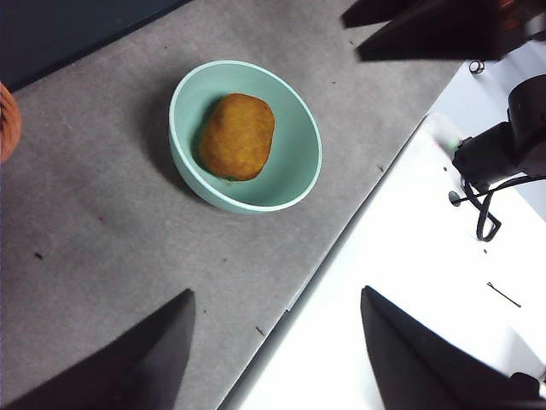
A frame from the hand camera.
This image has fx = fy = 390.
How far do the fingertips need to slide left or right to match up with the black stand at (495, 154), in cm? Tell me briefly.
=> Best guess: 23.0 cm to the right.
How far ahead of your fingertips is the black stand at (495, 154), counting only the way the gripper faces, in cm? Tell me briefly.
=> Looks like 30.4 cm.
